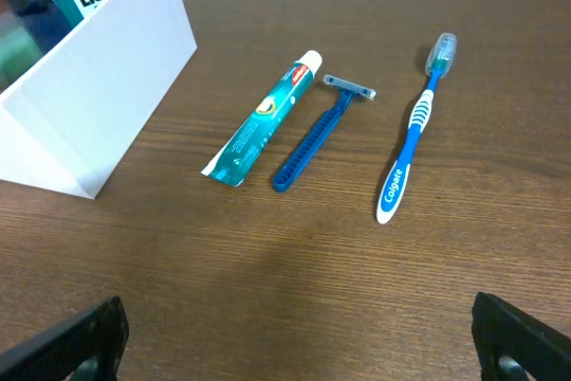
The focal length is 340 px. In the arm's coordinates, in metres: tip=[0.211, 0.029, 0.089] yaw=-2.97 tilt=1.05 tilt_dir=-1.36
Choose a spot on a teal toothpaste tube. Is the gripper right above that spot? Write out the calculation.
Teal toothpaste tube: at (228, 167)
Going straight down, the gripper lands at: (303, 370)
Error right in the picture ≈ -0.052 m
Error up in the picture ≈ 0.130 m
Picture right, in the arm's axes = (cos(yaw), sin(yaw)) = (cos(-2.97), sin(-2.97)) = (-0.985, -0.171)
Picture up, in the arm's axes = (-sin(yaw), cos(yaw)) = (0.171, -0.985)
Move = error right × picture right + error up × picture up = -0.052 × (-0.985, -0.171) + 0.130 × (0.171, -0.985) = (0.073, -0.119) m
Goal = tip + move = (0.211, 0.029) + (0.073, -0.119) = (0.284, -0.090) m
Length of the move = √(0.073² + (-0.119)²) = 0.140 m
Lined up (within 0.02 m)? 0.140 ≥ 0.02, so no
